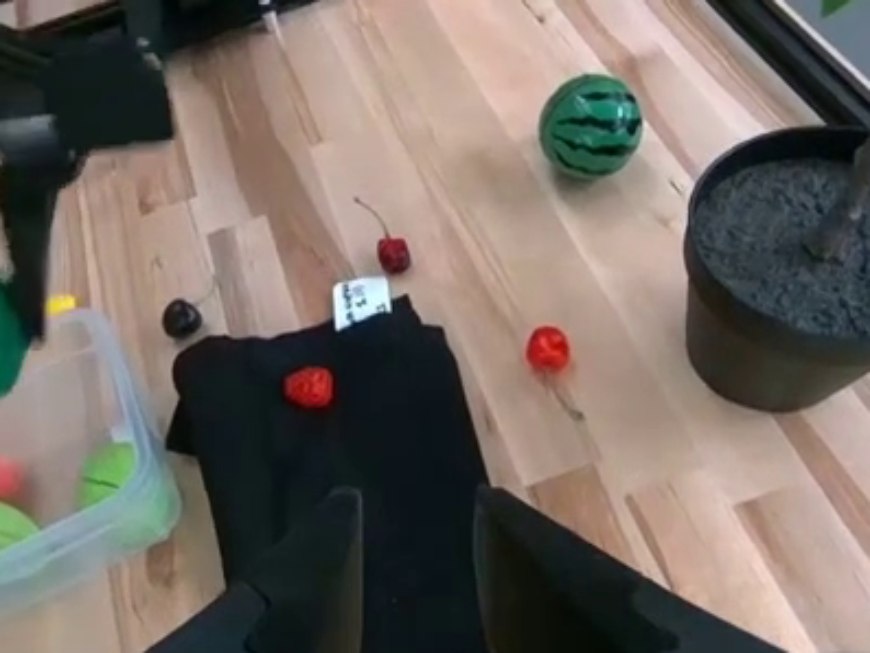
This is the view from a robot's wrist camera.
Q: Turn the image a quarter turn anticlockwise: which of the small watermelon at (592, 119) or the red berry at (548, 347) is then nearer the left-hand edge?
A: The small watermelon.
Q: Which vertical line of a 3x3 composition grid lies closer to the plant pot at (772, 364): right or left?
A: Right.
